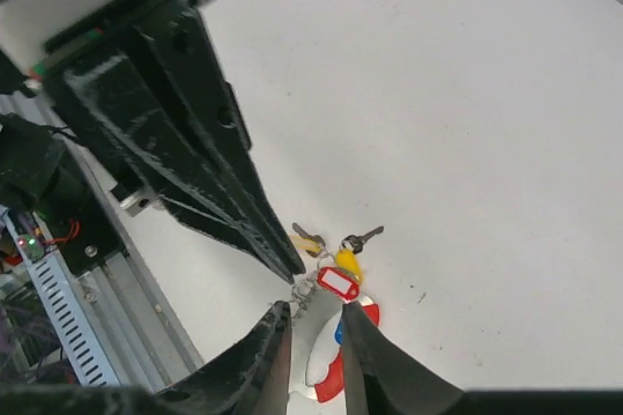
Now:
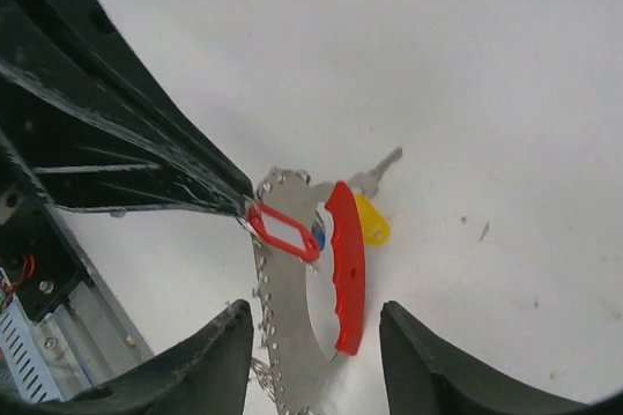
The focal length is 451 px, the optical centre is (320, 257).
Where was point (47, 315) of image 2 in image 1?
[87, 272]
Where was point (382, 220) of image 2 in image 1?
[359, 272]
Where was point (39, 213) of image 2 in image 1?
[86, 185]
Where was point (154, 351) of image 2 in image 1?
[182, 323]
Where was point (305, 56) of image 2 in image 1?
[329, 130]
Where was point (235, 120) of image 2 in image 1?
[267, 162]
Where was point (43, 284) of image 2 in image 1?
[88, 249]
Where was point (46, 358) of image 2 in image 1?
[83, 307]
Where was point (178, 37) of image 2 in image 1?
[227, 69]
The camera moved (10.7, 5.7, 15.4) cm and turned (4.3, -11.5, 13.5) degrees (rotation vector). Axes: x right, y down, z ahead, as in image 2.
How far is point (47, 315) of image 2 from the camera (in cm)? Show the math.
Match in image 1: (87, 272)
Lens distortion: small
With the camera's turn undone = (87, 272) rotated by (-4.3, 11.5, -13.5) degrees = (203, 344)
Disparity in x = 203 - 47 = 156 px
Pixels from centre = 203 - 320 = -117 px
Depth = (focal length · move right - pixels from centre · move ahead) / disparity = (451 · 10.7 - (-117) · 15.4) / 156 = (4825.7 - (-1801.8)) / 156 = 6627.5 / 156 = 42.5 cm
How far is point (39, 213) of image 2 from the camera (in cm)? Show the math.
Match in image 1: (86, 185)
Lens distortion: small
With the camera's turn undone = (86, 185) rotated by (-4.3, 11.5, -13.5) degrees = (186, 265)
Disparity in x = 186 - 39 = 147 px
Pixels from centre = 186 - 320 = -134 px
Depth = (focal length · move right - pixels from centre · move ahead) / disparity = (451 · 10.7 - (-134) · 15.4) / 147 = (4825.7 - (-2063.6)) / 147 = 6889.3 / 147 = 46.9 cm
